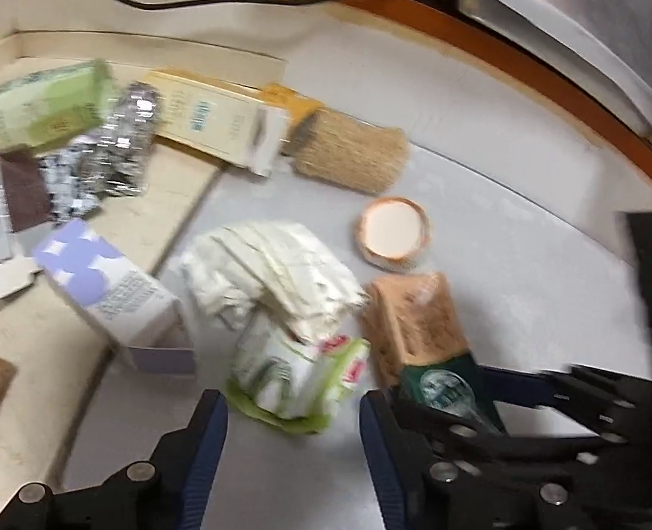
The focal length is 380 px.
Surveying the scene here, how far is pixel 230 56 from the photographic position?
0.37m

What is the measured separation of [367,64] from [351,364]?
298mm

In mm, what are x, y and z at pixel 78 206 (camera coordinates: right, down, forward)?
(-162, -43, 214)

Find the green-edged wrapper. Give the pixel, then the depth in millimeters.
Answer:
(297, 372), 190 millimeters

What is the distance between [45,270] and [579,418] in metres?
0.28

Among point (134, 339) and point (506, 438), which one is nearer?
point (506, 438)

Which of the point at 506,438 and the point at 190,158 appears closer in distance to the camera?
the point at 506,438

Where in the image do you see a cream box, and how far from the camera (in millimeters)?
(218, 119), 264 millimeters

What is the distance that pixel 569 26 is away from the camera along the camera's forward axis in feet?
0.72

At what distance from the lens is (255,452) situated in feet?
0.58

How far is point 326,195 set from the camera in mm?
309

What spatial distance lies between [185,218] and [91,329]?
0.10 meters

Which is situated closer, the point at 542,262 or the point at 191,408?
the point at 191,408

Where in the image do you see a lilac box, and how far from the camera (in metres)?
(114, 290), 0.166 metres

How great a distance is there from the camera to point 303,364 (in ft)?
0.63

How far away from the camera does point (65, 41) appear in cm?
36.1

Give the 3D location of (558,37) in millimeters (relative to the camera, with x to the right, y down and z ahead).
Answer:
(193, -190, 230)

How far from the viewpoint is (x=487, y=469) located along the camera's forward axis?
3.77 inches

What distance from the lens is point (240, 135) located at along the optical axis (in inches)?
10.45

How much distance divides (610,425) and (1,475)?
29.4 cm
